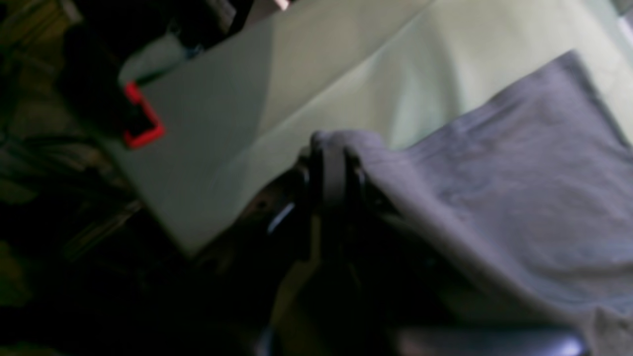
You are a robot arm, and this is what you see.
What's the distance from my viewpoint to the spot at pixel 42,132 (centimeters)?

93.4 centimetres

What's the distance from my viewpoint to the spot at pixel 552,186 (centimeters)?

28.3 centimetres

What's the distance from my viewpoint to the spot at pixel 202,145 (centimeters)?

23.1 centimetres

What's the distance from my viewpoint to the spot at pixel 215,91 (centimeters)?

24.8 centimetres

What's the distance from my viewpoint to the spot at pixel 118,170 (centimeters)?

21.5 centimetres

